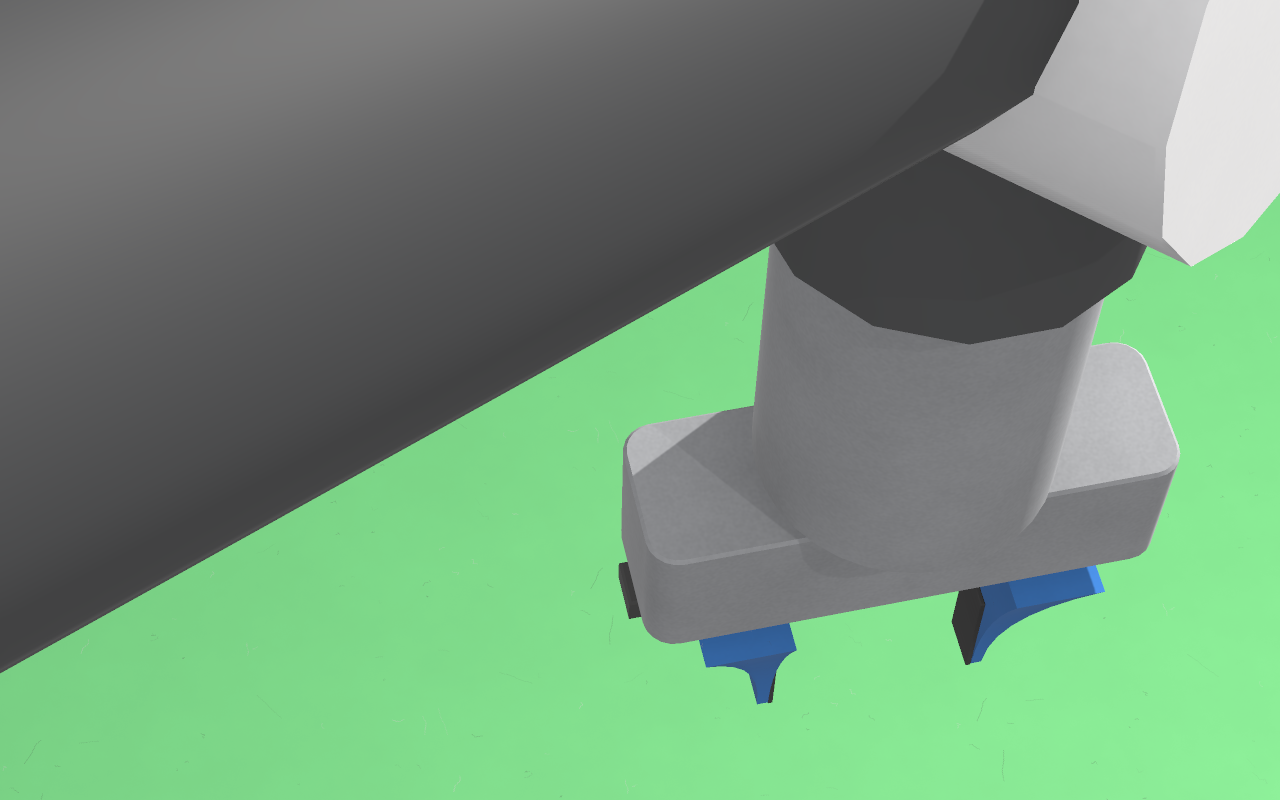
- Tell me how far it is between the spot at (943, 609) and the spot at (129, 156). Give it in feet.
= 6
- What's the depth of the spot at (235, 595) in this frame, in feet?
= 6
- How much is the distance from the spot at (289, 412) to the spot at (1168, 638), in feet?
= 6
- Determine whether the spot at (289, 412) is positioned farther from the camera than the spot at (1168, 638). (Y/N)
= N
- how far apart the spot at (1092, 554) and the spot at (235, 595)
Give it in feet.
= 5
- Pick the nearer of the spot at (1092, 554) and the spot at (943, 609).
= spot at (1092, 554)
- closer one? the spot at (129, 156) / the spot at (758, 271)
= spot at (129, 156)
